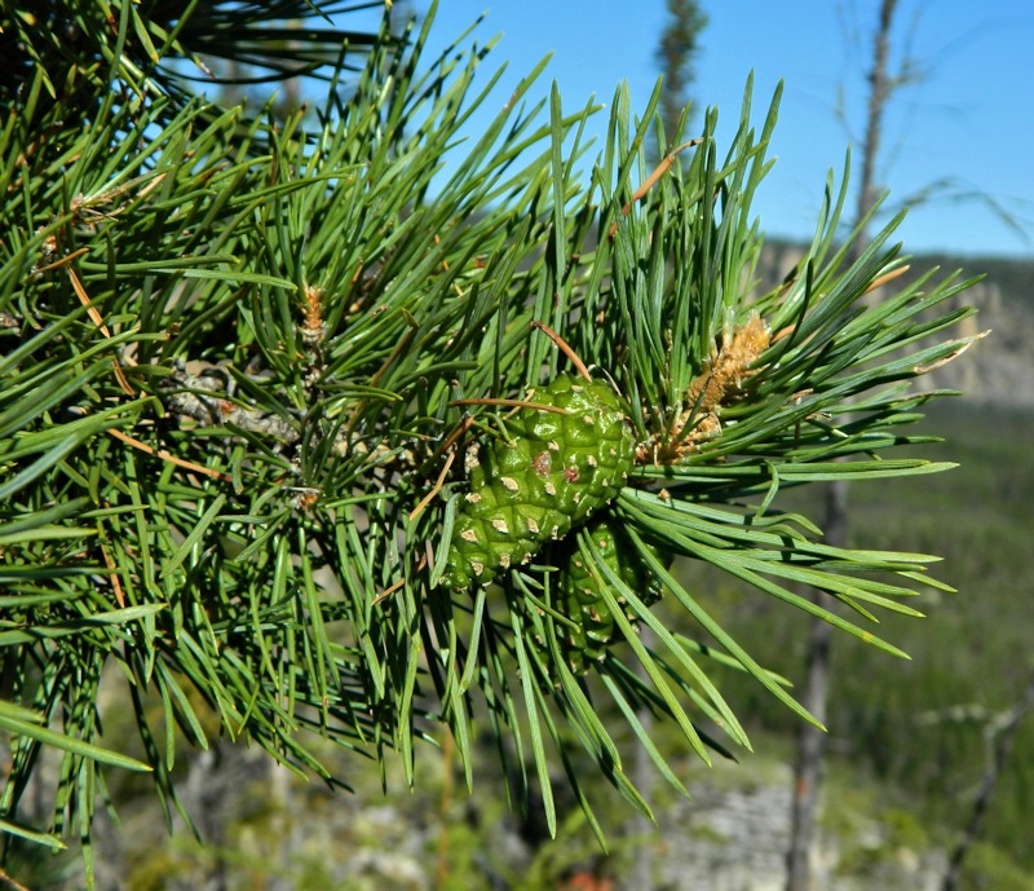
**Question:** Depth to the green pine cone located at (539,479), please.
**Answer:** 19.5 centimetres

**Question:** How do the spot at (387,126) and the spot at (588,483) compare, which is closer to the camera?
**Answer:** the spot at (588,483)

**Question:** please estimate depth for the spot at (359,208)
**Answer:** 21.7 centimetres

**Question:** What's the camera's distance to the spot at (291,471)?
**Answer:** 20.5 centimetres

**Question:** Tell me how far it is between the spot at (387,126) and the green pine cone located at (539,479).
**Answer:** 7.9 centimetres

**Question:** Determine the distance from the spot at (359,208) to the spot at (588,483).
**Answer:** 6.4 centimetres

